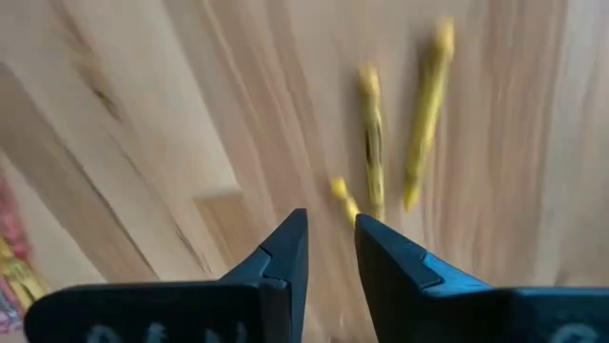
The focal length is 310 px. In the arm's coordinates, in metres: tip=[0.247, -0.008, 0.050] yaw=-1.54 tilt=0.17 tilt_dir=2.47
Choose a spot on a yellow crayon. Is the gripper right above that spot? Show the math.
Yellow crayon: pixel (436, 68)
Spot straight below the gripper: (342, 150)
Error right in the image ≈ 0.040 m
Error up in the image ≈ 0.044 m
Image right, in the arm's axes = (cos(yaw), sin(yaw)) = (cos(-1.54), sin(-1.54)) = (0.031, -1.000)
Image up, in the arm's axes = (-sin(yaw), cos(yaw)) = (1.000, 0.031)
Move = error right × image right + error up × image up = 0.040 × (0.031, -1.000) + 0.044 × (1.000, 0.031) = (0.045, -0.039) m
New position = tip + move = (0.247, -0.008) + (0.045, -0.039) = (0.292, -0.047) m
Length of the move = √(0.045² + (-0.039)²) = 0.060 m
Lined up (within 0.02 m)? 0.060 ≥ 0.02, so no
